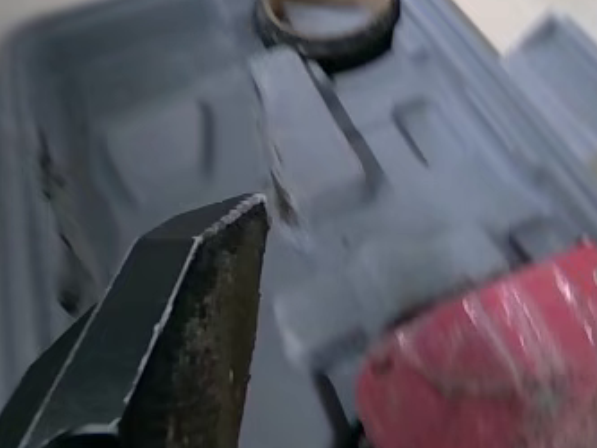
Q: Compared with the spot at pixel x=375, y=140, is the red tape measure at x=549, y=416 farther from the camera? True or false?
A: False.
